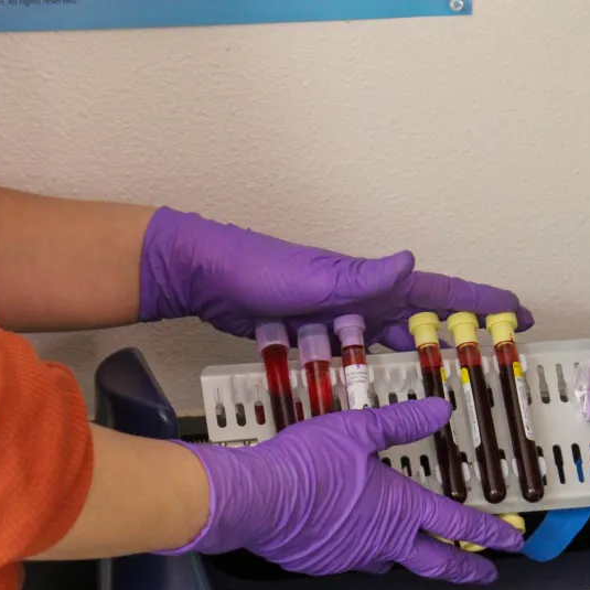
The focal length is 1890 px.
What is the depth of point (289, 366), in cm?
105.2
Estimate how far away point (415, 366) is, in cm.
105.5
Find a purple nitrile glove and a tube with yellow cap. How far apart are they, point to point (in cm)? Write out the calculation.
Purple nitrile glove: pixel (293, 282), depth ≈ 106.9 cm
Tube with yellow cap: pixel (479, 405), depth ≈ 103.2 cm
Offset in the image plane ≈ 12.4 cm
Depth offset = 106.9 - 103.2 = 3.7 cm
Total distance = √(offset in the image plane² + depth offset²) = √(12.4² + 3.7²) = 12.9 cm
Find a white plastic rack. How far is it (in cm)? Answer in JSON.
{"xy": [554, 417], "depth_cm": 104.0}
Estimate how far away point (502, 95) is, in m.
1.183
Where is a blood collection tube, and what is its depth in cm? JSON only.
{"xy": [515, 405], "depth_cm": 103.0}
